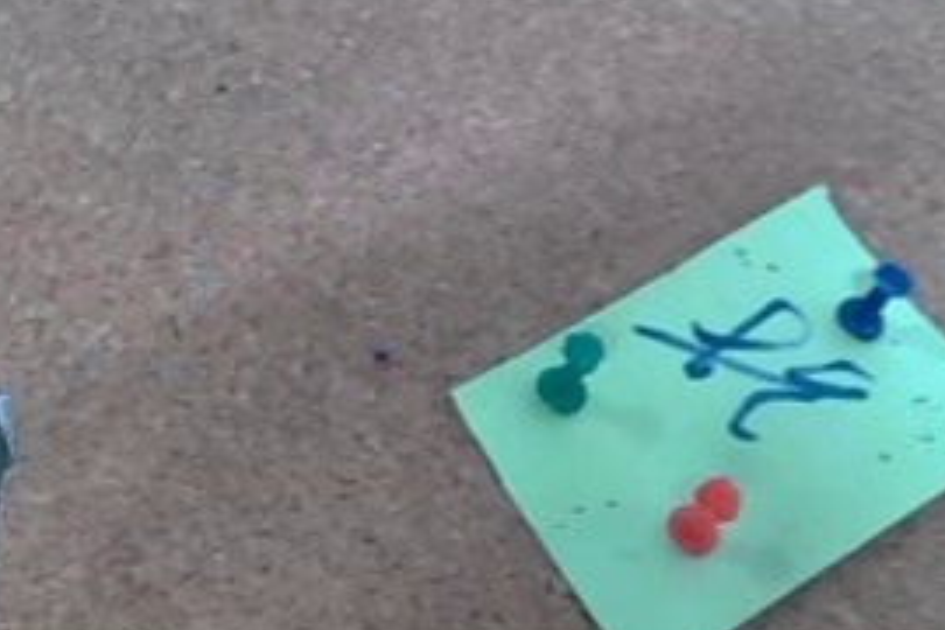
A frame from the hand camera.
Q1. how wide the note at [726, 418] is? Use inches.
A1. 2.0 inches

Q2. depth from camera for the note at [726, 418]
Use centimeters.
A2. 20.5 centimeters

